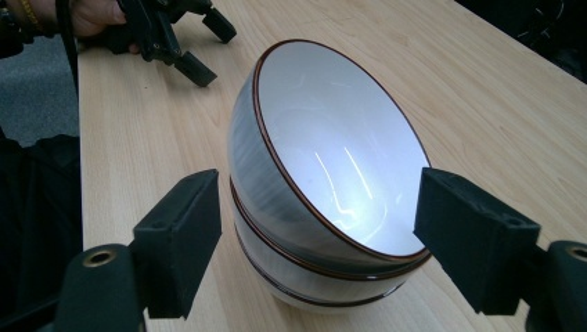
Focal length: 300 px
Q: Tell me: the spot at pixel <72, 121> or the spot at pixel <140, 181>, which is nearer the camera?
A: The spot at pixel <140, 181>
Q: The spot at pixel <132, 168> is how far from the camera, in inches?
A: 10.4 inches
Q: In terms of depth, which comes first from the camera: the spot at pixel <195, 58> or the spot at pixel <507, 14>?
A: The spot at pixel <195, 58>
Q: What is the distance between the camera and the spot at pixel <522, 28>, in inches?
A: 57.2 inches
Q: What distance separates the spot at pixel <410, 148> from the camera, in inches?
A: 7.2 inches
